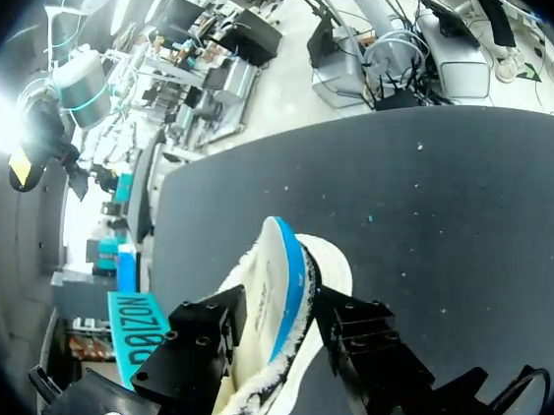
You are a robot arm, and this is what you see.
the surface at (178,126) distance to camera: 107.9 in
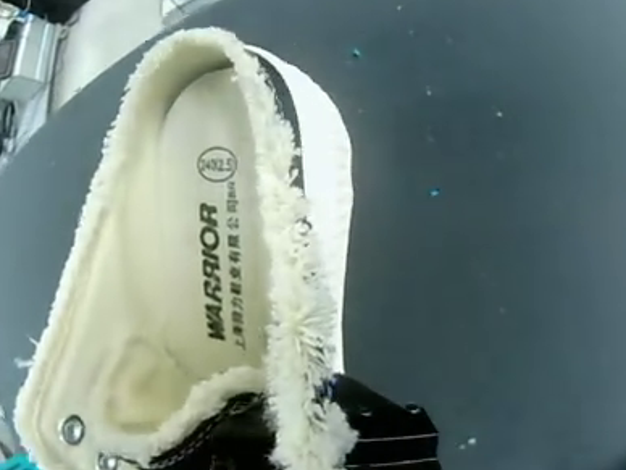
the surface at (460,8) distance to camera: 6.0 in
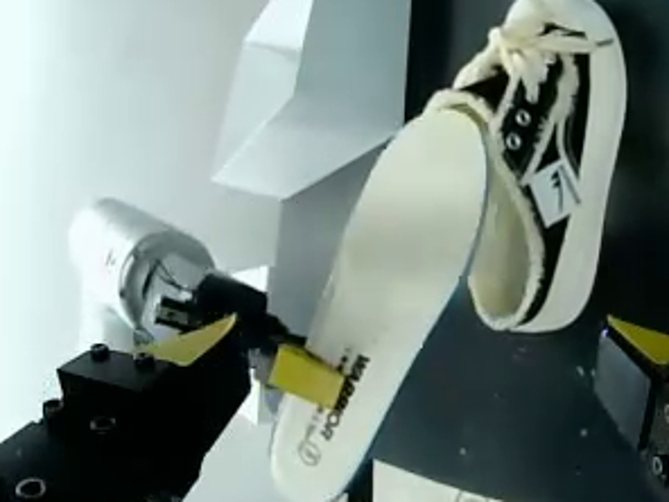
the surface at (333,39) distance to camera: 20.0 in
